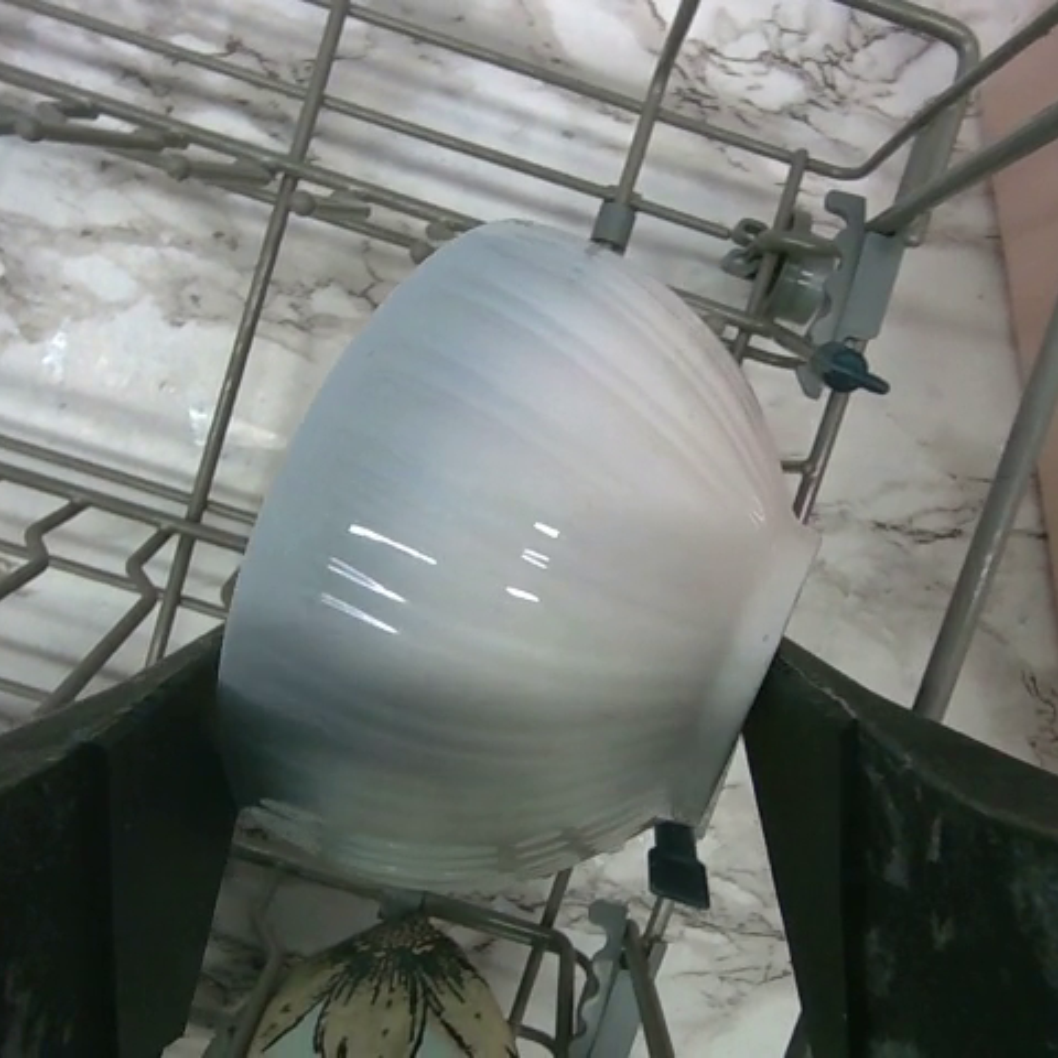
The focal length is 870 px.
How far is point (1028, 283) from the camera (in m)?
0.263
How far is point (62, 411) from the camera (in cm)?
27.6
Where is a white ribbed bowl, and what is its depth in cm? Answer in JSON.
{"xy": [530, 556], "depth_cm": 11.2}
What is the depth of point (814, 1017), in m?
0.109
